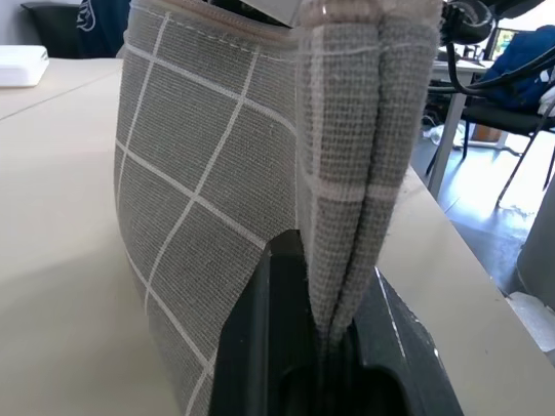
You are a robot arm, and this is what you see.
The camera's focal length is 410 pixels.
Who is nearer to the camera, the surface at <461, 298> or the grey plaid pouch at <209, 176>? grey plaid pouch at <209, 176>
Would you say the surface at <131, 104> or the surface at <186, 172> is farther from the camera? surface at <131, 104>
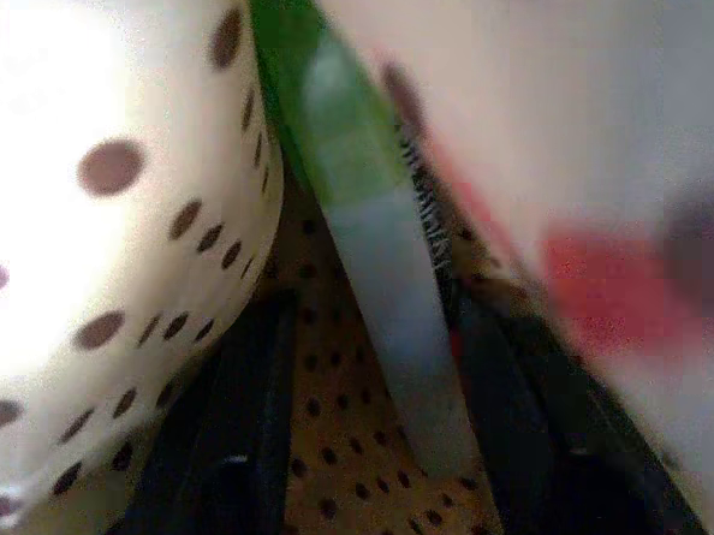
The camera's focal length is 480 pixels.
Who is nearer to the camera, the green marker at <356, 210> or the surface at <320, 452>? green marker at <356, 210>
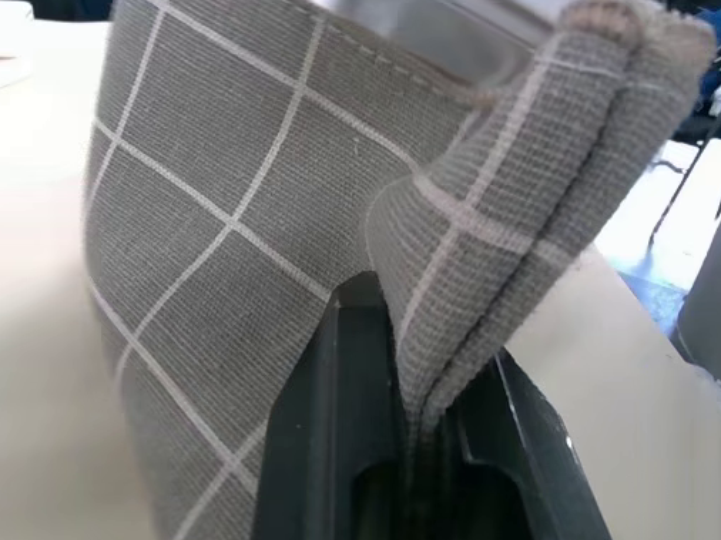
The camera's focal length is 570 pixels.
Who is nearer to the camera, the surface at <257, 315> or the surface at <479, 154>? surface at <479, 154>
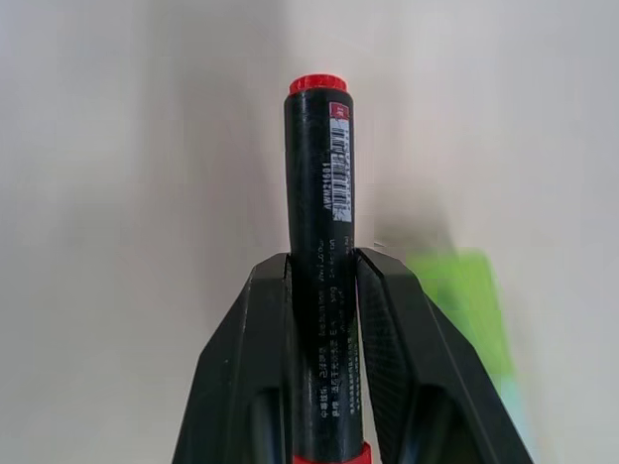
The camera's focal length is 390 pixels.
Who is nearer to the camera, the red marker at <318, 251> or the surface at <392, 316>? surface at <392, 316>
